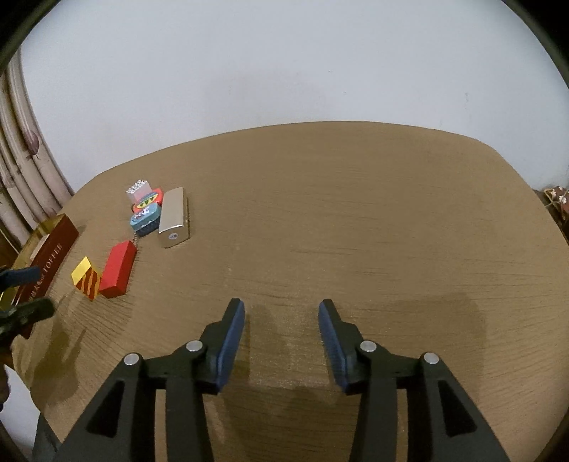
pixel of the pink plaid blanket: Can't see any pink plaid blanket.
